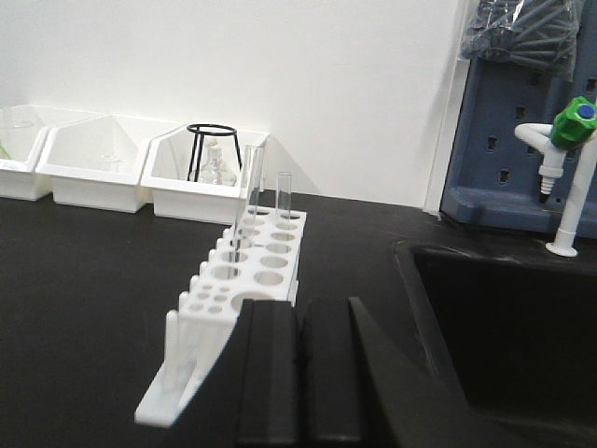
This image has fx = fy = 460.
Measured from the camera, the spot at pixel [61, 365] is 383 millimetres away.
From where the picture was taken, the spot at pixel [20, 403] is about 339 millimetres away.
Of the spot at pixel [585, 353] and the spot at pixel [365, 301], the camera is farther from the spot at pixel [585, 353].
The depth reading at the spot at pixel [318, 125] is 862 millimetres.
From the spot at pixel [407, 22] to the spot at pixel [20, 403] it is 757 millimetres.
